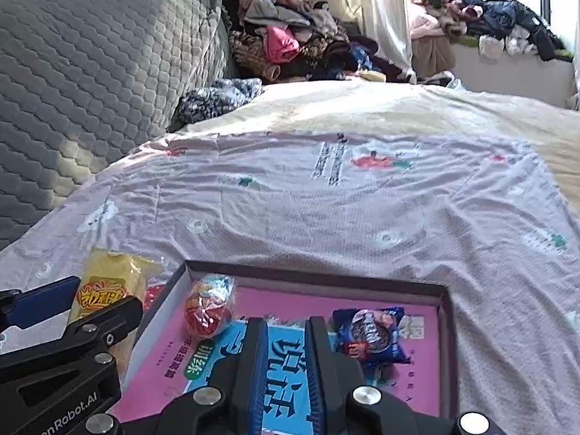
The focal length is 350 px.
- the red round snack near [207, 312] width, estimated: 5 cm
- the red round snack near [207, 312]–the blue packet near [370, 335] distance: 15 cm
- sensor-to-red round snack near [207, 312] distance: 32 cm
